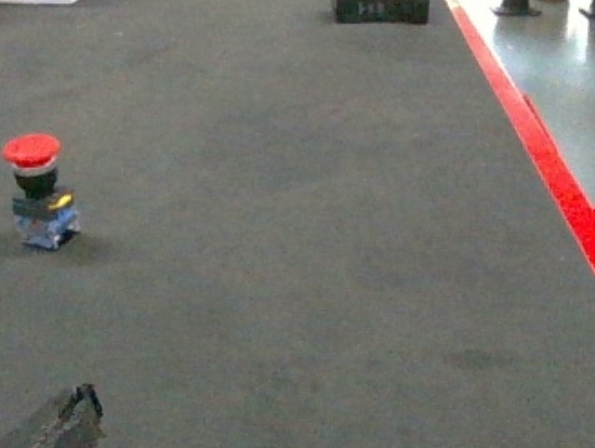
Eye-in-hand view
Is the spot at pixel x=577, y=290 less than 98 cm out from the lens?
yes
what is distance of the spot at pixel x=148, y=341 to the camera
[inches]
17.9 in
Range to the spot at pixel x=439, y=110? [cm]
81.1 cm
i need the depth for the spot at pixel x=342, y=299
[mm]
496 mm
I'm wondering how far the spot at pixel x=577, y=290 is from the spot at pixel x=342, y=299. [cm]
16.5 cm
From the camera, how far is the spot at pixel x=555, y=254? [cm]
54.7 cm
